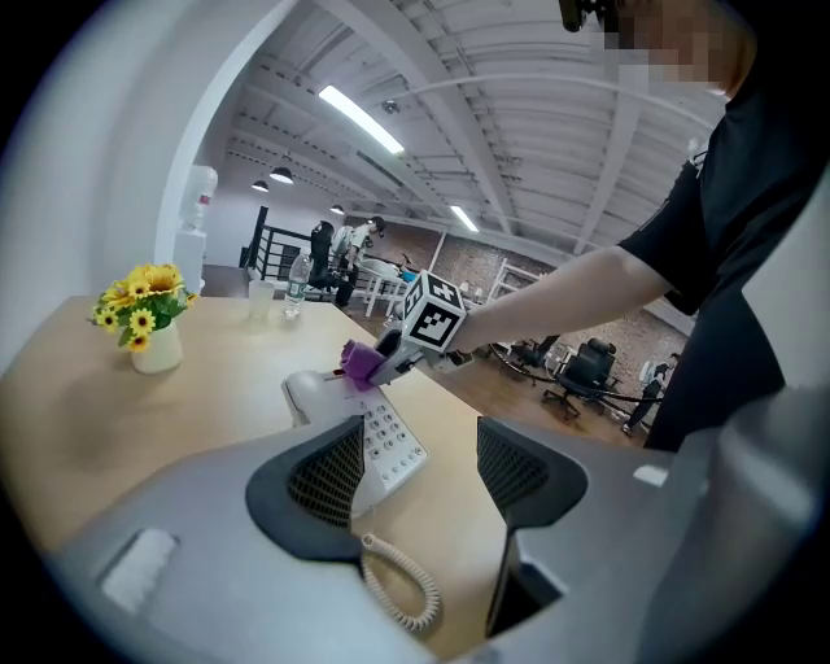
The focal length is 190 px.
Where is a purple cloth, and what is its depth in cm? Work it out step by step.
Location: (358, 361)
Endpoints: (341, 358), (372, 371)
Size in pixels = sqrt((372 - 341)**2 + (371 - 358)**2) = 34 px
Physical size ~ 5.3 cm
Distance from the camera = focal length * physical size / size in pixels = 190 * 5.3 / 34 = 29.6 cm
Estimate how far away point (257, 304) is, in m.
0.480
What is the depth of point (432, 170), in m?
3.204
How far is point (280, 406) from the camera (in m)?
0.283
